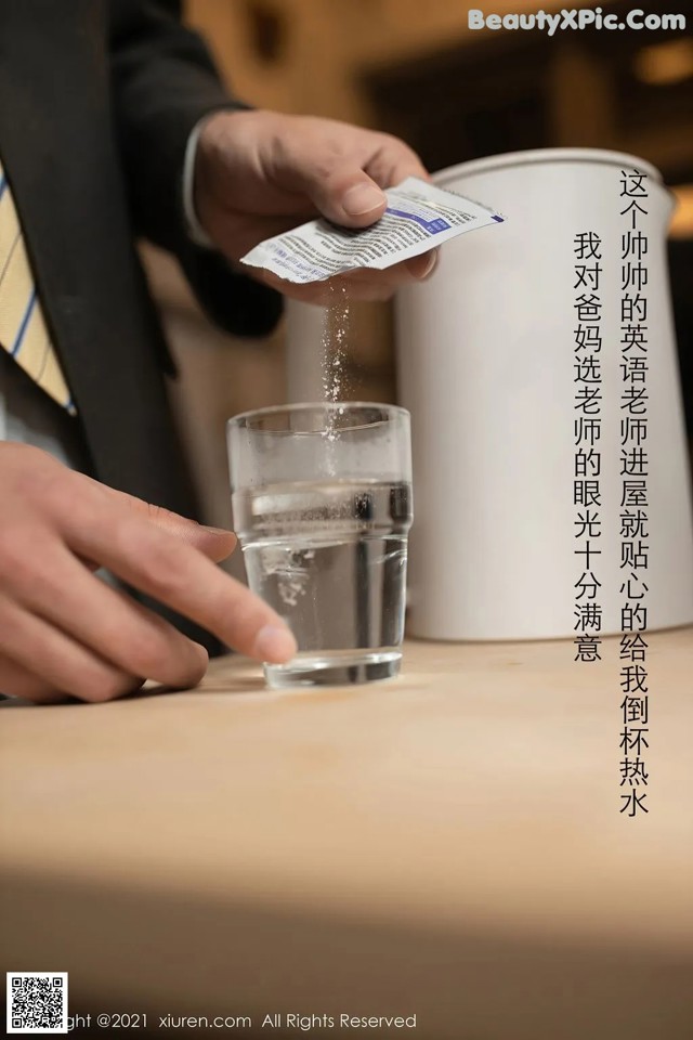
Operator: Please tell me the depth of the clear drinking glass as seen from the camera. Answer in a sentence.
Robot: The scene depth at the clear drinking glass is 0.482 meters.
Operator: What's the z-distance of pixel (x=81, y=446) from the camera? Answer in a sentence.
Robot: The depth of pixel (x=81, y=446) is 0.605 meters.
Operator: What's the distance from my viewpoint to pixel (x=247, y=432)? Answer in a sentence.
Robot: The estimated depth of pixel (x=247, y=432) from the camera is 0.487 meters.
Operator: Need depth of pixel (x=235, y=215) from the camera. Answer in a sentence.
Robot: Measured from the camera, pixel (x=235, y=215) is 0.674 meters away.
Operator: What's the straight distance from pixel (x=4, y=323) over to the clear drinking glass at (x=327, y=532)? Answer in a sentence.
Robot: Measured point to point, pixel (x=4, y=323) and the clear drinking glass at (x=327, y=532) are 0.171 meters apart.
